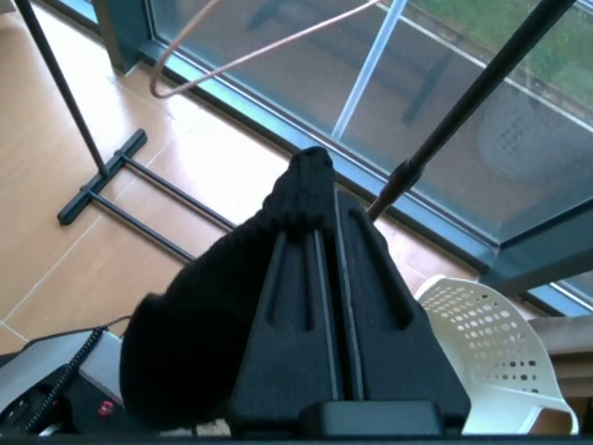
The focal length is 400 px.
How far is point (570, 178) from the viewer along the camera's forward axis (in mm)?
993

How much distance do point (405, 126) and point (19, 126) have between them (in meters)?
1.242

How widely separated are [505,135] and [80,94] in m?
1.361

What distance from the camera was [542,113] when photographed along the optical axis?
88.6 centimetres

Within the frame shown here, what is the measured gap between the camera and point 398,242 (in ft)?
4.602

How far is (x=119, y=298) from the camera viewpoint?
116.3 cm

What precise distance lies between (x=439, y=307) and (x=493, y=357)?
0.656ft

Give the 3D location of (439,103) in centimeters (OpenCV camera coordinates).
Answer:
(36.1, -30.1, 101.2)

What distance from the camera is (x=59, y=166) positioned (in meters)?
1.280

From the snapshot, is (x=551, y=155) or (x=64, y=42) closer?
(x=551, y=155)

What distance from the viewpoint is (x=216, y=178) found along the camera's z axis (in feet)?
4.473

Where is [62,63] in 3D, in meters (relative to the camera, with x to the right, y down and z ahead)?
(-0.847, -0.575, 1.430)

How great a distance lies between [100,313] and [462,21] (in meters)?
1.163

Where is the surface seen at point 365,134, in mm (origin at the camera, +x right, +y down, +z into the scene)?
(222, -285, 1298)

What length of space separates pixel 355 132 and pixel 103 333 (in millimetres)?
933

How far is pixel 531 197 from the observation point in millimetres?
1124

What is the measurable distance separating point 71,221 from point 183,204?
340 mm

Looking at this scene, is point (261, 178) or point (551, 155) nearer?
point (551, 155)

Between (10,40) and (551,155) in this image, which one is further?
(10,40)

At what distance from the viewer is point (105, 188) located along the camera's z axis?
50.50 inches

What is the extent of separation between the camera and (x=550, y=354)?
1.128m
